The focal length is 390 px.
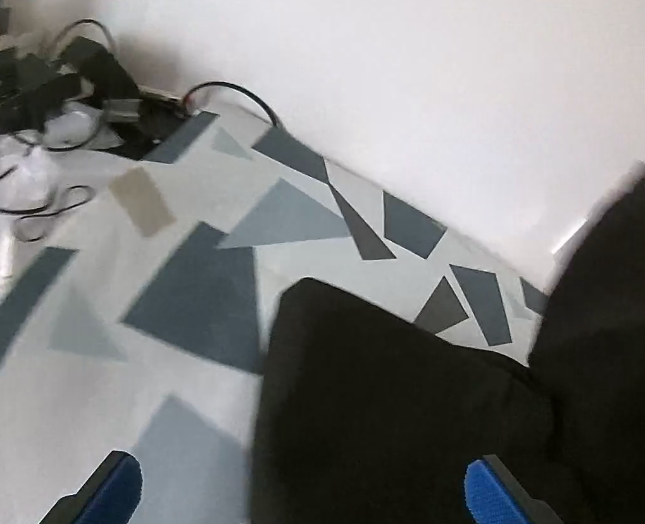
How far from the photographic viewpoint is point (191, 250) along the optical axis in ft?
0.979

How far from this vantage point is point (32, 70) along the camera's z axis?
0.318m

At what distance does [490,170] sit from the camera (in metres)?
0.464

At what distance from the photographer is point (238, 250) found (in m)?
0.323

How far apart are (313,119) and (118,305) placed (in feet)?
1.128

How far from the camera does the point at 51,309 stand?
0.207 meters

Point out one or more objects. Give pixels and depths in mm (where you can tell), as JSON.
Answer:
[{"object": "black garment", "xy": [381, 437]}, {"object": "patterned board", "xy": [187, 305], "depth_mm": 264}]

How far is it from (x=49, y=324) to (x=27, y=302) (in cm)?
2.4

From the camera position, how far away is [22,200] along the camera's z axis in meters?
0.244

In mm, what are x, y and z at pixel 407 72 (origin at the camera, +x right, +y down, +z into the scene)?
(100, -228, 414)

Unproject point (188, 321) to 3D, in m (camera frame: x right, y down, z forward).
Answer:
(-0.092, 0.040, 0.256)

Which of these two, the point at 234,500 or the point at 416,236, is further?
the point at 416,236

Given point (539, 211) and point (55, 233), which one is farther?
point (539, 211)

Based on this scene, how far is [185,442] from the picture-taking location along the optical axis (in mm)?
199

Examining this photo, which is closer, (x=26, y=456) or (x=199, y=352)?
(x=26, y=456)

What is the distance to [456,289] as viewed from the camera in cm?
42.9

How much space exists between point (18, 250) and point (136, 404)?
145 mm

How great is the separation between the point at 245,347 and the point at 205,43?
393 millimetres
